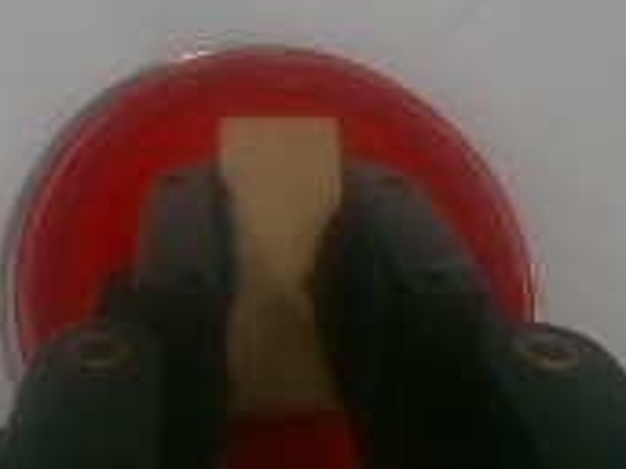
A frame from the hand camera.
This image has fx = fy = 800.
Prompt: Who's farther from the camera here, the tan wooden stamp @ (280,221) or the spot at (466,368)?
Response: tan wooden stamp @ (280,221)

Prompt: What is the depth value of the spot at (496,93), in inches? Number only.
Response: 6.0

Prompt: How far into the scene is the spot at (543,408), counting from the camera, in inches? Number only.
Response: 2.7

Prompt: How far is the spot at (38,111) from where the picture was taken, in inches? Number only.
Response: 5.2

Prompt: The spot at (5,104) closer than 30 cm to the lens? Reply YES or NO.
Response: YES

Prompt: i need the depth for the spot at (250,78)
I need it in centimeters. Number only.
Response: 12.6

